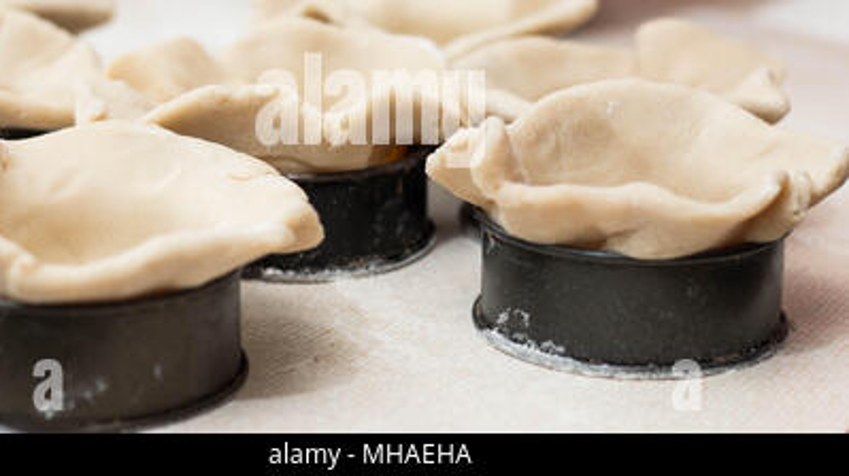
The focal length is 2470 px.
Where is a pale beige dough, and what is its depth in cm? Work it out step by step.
Position in the image: (296, 94)
Edge pixels: (109, 73), (462, 103)
Size in the image = sqrt((462 - 109)^2 + (103 - 73)^2) = 354 px
True size: about 10.4 cm
Depth = focal length * true size / size in the image = 2470 * 10.4 / 354 = 72.6 cm
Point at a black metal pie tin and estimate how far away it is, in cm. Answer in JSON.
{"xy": [84, 358], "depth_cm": 59.7}
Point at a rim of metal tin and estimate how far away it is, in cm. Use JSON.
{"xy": [86, 307], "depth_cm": 59.3}
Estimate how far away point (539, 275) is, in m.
0.640
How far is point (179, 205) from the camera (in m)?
0.635
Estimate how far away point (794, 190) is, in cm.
62.8
